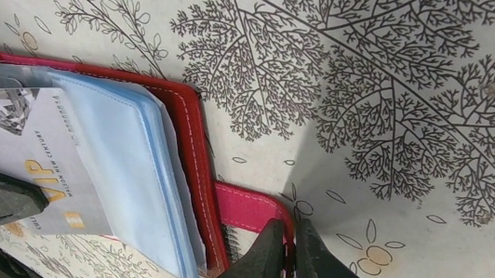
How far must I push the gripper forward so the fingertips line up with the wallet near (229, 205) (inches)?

0.5 inches

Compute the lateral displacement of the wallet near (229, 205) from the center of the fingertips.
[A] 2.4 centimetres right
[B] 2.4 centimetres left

[B] 2.4 centimetres left

